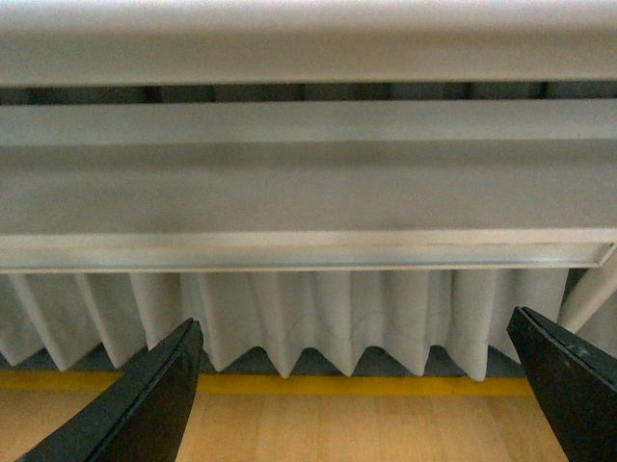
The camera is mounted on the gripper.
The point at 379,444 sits 71.8cm from the camera.
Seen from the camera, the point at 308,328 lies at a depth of 76.5cm.
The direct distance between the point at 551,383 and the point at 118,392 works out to 9.1cm.
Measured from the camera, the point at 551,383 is 8.4cm away.
